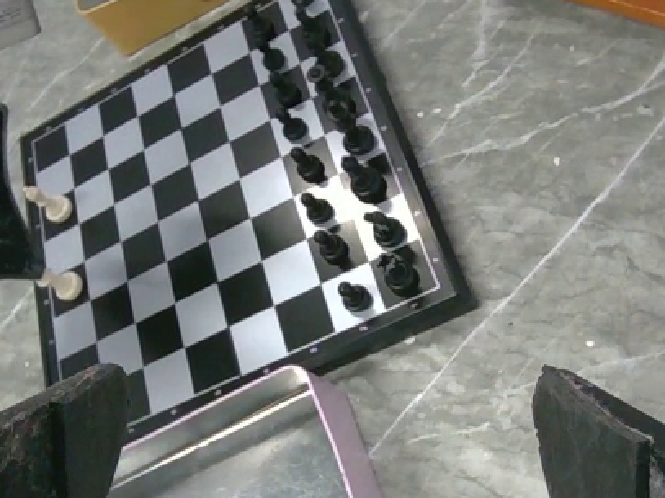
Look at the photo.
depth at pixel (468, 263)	401 mm
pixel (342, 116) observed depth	408 mm
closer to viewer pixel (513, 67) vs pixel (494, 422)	pixel (494, 422)
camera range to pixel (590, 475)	109 mm
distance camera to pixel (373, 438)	385 mm
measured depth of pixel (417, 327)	392 mm
